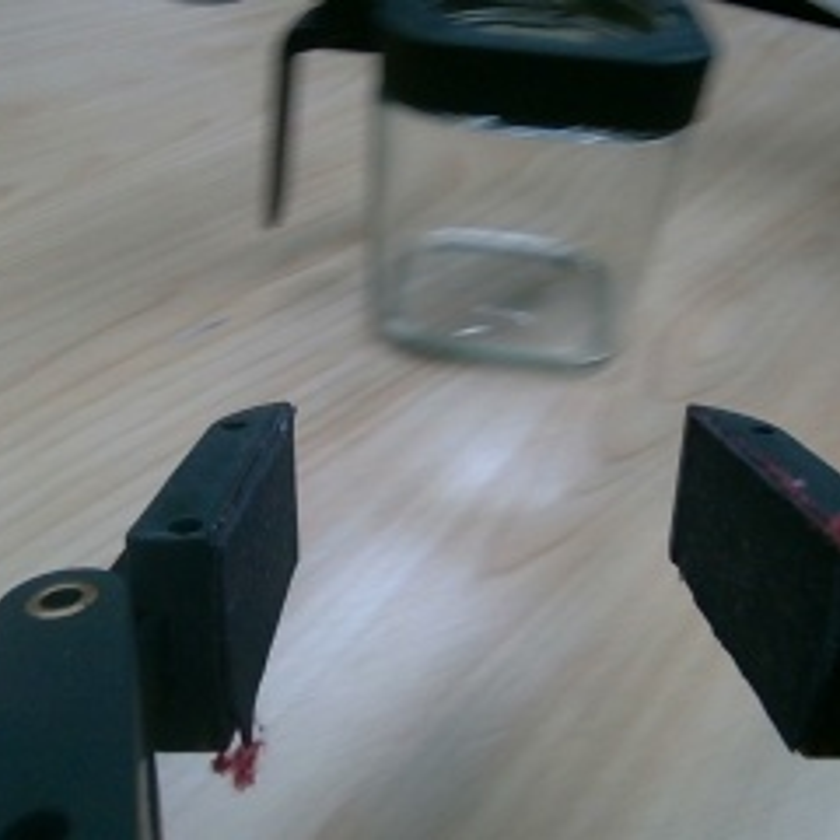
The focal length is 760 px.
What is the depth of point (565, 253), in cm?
18.2
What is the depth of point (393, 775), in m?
0.126
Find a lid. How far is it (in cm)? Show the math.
Position in the image: (530, 61)
Endpoints: (386, 68), (705, 68)
Apparent size = 705 - 386 = 319 px
True size: about 6.5 cm
Distance from the camera = focal length * true size / apparent size = 760 * 6.5 / 319 = 15.5 cm
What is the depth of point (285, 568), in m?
0.091
